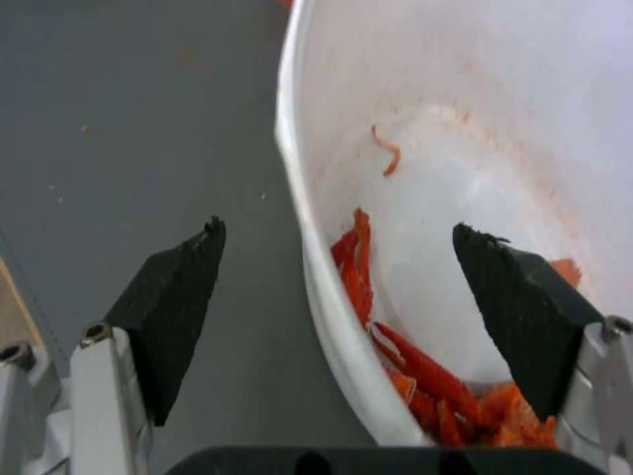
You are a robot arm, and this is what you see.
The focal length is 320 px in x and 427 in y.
(1) Can you measure the spot at [109, 258] to the spot at [543, 328]? Answer in mm. Format: JSON
Solution: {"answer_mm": 183}
(2) Can you measure the spot at [229, 353] to the spot at [29, 109]? Answer in mm. Format: JSON
Solution: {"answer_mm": 159}
(3) Can you measure the spot at [283, 261] to the spot at [130, 313]? Answer in mm. Format: JSON
Solution: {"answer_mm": 102}
(4) distance from camera to the spot at [229, 353]? Answer in mm. Format: JSON
Solution: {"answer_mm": 156}
(5) Quick one: the spot at [130, 313] nearer the lens than the spot at [29, 109]? Format: JSON
Solution: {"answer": true}
(6) So is the spot at [283, 261] further from the camera than 400 mm, would you say? Format: JSON
Solution: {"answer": false}
